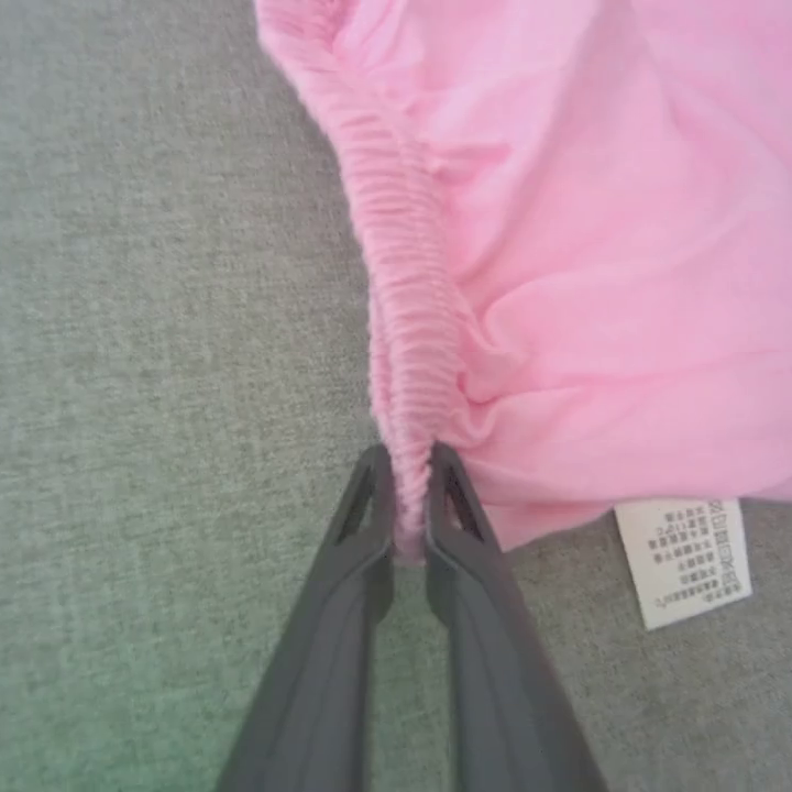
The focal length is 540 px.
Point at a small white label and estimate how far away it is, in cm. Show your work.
Pixel: (684, 561)
Opposite edges: (674, 499), (704, 613)
Span in pixels = √((704 − 674)² + (613 − 499)²) = 118 px
Real span ≈ 2.5 cm
Distance = focal length × real span / span in pixels = 540 × 2.5 / 118 = 11.4 cm
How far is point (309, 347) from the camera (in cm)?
11.1
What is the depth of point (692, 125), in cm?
14.5
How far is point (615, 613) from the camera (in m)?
0.108
